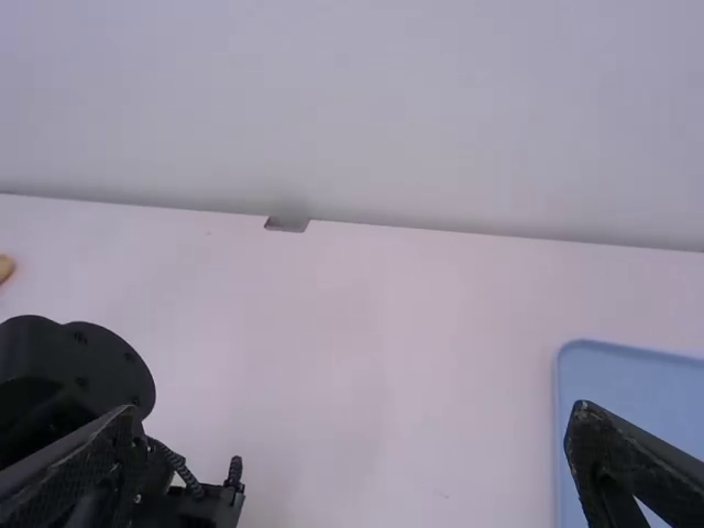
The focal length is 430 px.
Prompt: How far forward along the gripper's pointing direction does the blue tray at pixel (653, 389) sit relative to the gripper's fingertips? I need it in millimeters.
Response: Approx. 247 mm

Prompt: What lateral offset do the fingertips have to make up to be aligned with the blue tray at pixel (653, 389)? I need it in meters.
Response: Right by 0.285 m

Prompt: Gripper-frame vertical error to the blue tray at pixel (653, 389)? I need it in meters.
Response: Down by 0.209 m

